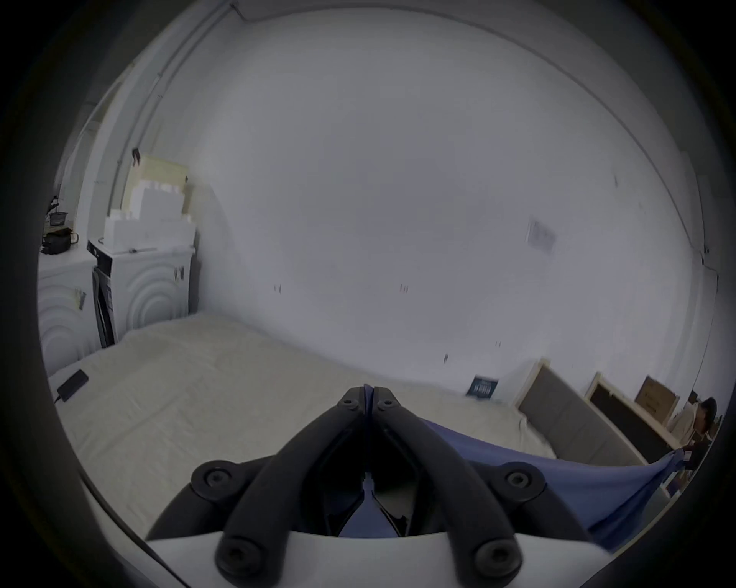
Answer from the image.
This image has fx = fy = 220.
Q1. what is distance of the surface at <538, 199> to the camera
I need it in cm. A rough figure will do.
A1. Estimated at 89 cm.

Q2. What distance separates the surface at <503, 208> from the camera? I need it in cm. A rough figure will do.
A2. The depth is 94 cm.

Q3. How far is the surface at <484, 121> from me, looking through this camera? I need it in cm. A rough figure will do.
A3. 84 cm from the camera.

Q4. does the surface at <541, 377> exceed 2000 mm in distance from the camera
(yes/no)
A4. No

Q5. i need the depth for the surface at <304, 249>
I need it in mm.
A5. I'd estimate 1079 mm.

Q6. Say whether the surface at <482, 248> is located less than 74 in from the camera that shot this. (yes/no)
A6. Yes

